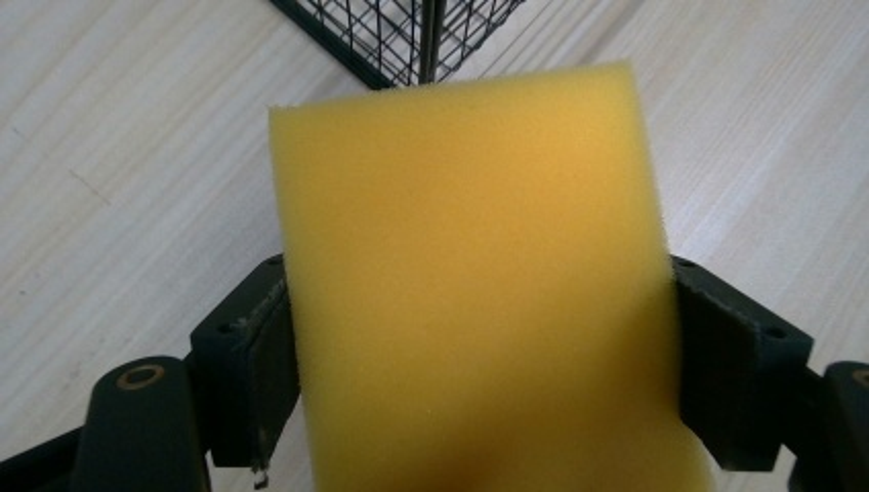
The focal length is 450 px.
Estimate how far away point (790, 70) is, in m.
0.176
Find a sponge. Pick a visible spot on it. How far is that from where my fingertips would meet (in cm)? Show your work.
Where the fingertips would meet: at (472, 275), depth ≈ 11.4 cm
Sponge: at (478, 265), depth ≈ 7.5 cm
Ahead = object depth - fingertip depth = 7.5 - 11.4 = -3.9 cm
Right of the fingertips ≈ -0.2 cm
Down from the fingertips ≈ -0.4 cm
Total distance = √(ahead² + right² + down²) = √((-3.9)² + (-0.2)² + (-0.4)²) = 3.9 cm
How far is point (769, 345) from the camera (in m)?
0.064
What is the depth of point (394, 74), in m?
0.166
